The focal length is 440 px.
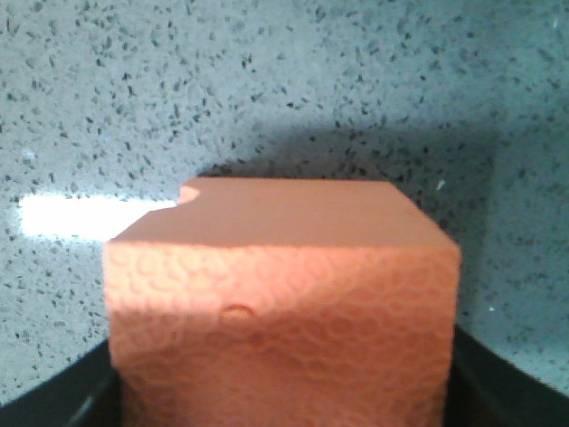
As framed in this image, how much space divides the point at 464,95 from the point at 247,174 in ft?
0.219

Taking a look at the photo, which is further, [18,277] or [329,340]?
[18,277]

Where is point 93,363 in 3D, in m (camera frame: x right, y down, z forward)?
(-0.033, 0.026, 0.077)

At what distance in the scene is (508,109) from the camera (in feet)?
0.420

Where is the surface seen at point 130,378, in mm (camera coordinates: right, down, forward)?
(-26, 27, 75)

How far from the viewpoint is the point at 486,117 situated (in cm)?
12.9

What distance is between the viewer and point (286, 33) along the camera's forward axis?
0.412 feet

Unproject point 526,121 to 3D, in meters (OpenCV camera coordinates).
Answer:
(0.069, -0.026, 0.128)

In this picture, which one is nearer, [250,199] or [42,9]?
[250,199]

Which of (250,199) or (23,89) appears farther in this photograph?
(23,89)

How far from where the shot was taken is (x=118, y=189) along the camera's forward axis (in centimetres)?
13.8

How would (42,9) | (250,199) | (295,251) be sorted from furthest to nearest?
(42,9) > (250,199) > (295,251)

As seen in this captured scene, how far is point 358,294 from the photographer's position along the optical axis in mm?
72

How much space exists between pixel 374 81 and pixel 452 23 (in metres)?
0.026

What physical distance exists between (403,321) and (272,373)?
0.91 inches

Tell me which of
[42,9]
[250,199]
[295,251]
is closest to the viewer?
[295,251]

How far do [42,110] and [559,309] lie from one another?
0.555 ft

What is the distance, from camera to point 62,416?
0.063 meters

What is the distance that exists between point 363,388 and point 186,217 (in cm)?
4.4

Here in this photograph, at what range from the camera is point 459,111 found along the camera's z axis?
0.129 metres

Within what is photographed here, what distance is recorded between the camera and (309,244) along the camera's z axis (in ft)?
0.234

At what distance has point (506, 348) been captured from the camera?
14.5 cm

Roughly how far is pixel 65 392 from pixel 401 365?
0.174ft
